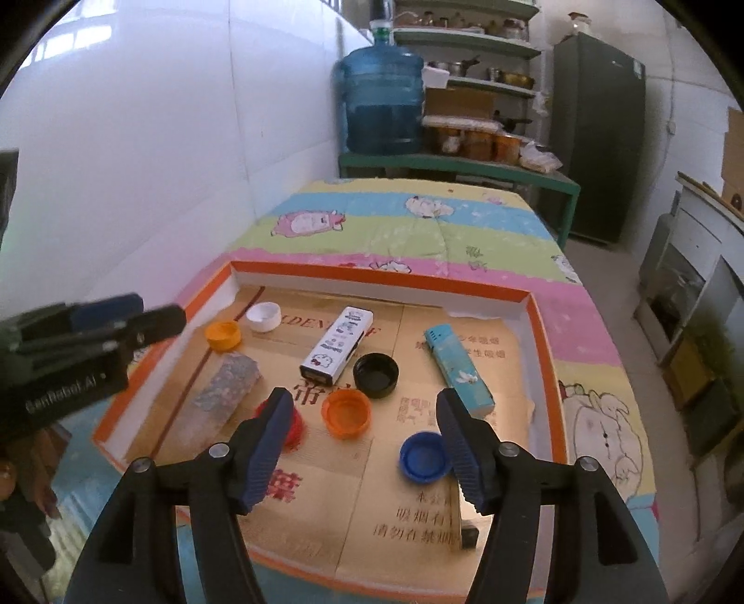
Set the gripper width for the orange cap at (x=347, y=412): how wide is it? -> 3.0 centimetres.
How far does the camera sit from the blue cap at (x=425, y=455)? -> 14.8 centimetres.
how far away is the orange cap at (x=347, y=412) from the camera in this shot -> 17.1 centimetres.
